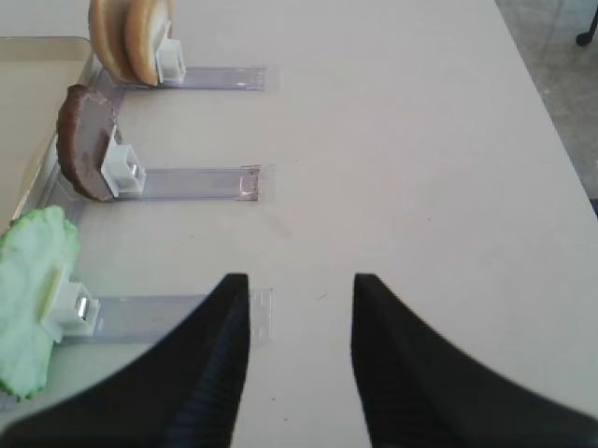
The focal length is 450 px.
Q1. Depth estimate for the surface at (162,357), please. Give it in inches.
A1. about 3.1 inches

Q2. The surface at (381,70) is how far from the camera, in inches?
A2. about 19.9 inches

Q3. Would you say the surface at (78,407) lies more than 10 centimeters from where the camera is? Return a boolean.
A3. false

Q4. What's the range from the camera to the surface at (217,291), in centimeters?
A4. about 10.6 centimeters

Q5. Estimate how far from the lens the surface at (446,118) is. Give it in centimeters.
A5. about 45.9 centimeters

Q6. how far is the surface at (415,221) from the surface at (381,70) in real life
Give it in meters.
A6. about 0.204 meters

